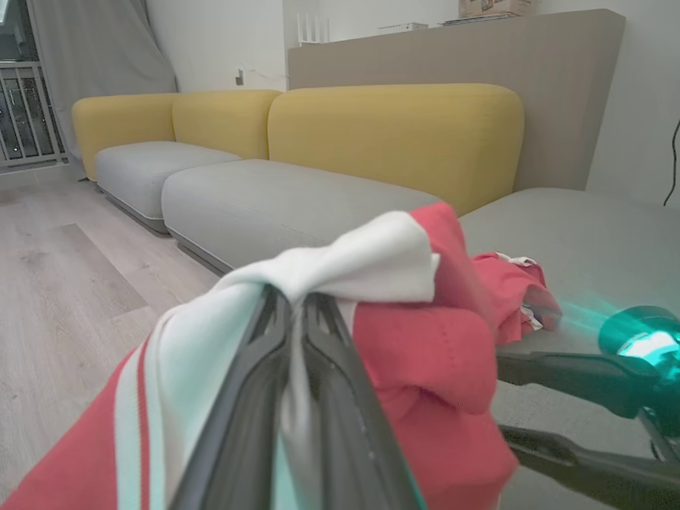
### Checking: how far is the spot at pixel (340, 379) from my camera right now in mm?
75

### Which is further into the scene, the spot at pixel (610, 424) or the spot at pixel (258, 43)?
spot at pixel (258, 43)

### Can you tell me whether the spot at pixel (626, 270) or the spot at pixel (632, 35) is closer to the camera?
spot at pixel (626, 270)

### What is the distance between the camera and the spot at pixel (22, 345) in mm?
1050

